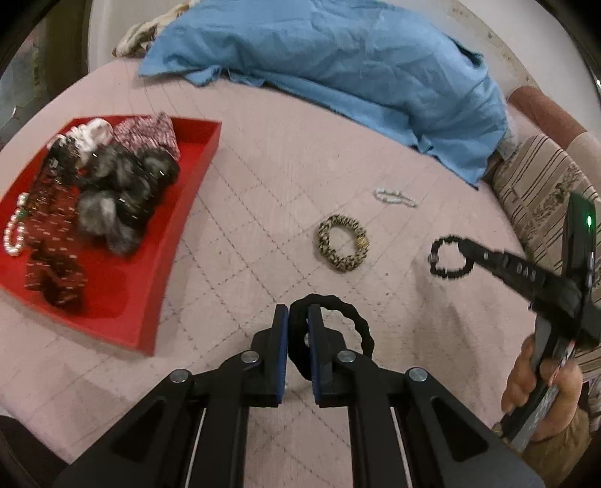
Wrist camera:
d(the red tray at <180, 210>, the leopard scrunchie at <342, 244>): 14.9 centimetres
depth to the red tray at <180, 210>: 15.3 centimetres
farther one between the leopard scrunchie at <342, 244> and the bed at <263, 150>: the bed
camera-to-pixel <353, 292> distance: 19.4 centimetres
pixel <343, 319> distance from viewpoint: 17.6 centimetres
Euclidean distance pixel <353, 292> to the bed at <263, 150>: 20.0 centimetres
